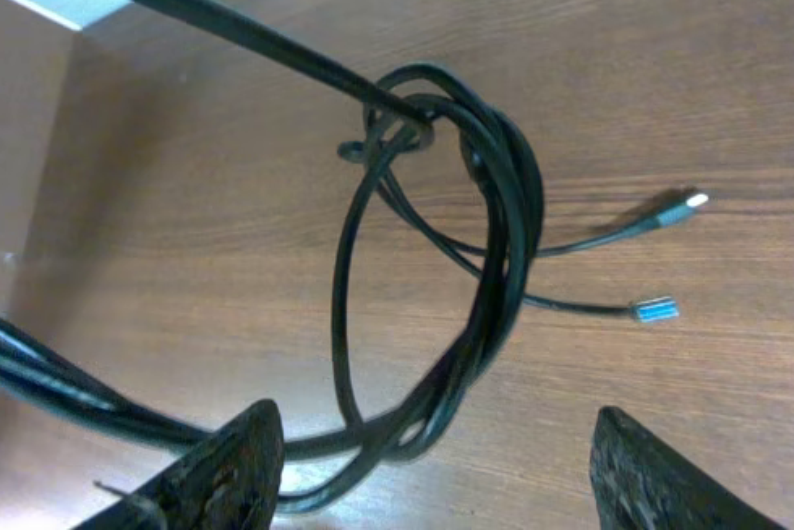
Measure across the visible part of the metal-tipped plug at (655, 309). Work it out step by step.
True span ≈ 2.7 cm
Endpoints: (632, 314), (677, 305)
Span in pixels = √((677 − 632)² + (314 − 305)²) = 46 px
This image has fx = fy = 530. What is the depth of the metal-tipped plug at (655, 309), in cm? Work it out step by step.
Depth = focal length × true span / span in pixels = 530 × 2.7 / 46 = 31.1 cm
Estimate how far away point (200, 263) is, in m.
0.592
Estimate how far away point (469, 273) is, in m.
0.407
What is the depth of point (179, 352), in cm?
57.6
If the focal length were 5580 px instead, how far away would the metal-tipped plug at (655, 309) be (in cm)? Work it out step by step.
Depth = focal length × true span / span in pixels = 5580 × 2.7 / 46 = 327.5 cm
